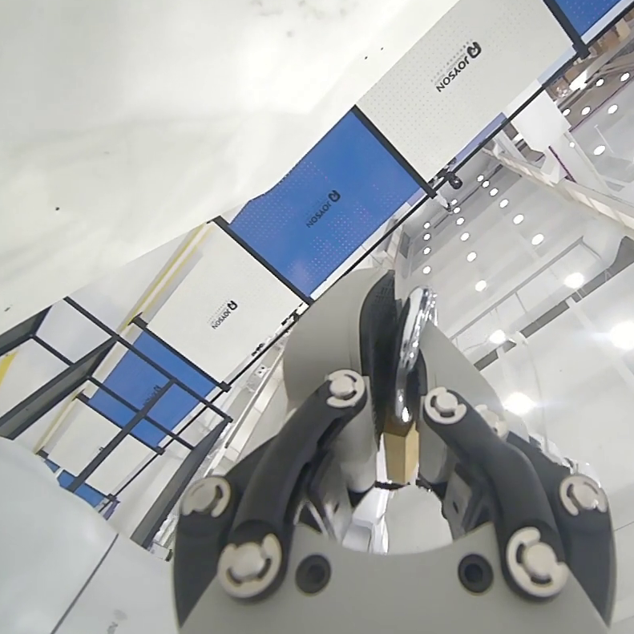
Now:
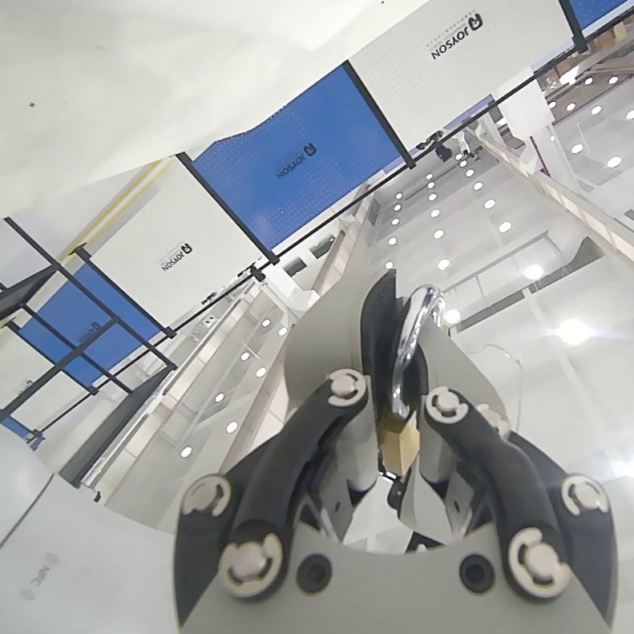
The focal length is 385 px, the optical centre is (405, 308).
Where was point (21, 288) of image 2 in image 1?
[86, 362]
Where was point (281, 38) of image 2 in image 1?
[273, 110]
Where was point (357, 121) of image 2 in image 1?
[375, 162]
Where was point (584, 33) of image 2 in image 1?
[584, 39]
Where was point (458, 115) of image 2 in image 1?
[472, 138]
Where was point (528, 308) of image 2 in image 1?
[574, 318]
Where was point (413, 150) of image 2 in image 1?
[432, 179]
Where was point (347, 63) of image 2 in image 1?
[355, 108]
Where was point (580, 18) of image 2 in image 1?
[577, 26]
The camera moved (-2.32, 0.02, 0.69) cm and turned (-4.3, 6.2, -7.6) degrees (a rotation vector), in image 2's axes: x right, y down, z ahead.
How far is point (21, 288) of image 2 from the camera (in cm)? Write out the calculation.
Same point in image 1: (86, 362)
Lens distortion: too large to triangulate
Depth ≈ 159.6 cm
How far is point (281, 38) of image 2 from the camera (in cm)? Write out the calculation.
Same point in image 1: (273, 110)
Lens distortion: too large to triangulate
Depth ≈ 26.3 cm
